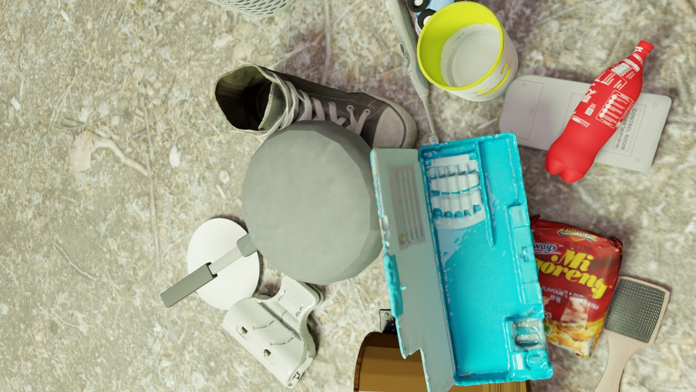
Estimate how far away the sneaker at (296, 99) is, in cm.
59.2
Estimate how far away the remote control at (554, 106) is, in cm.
51.0
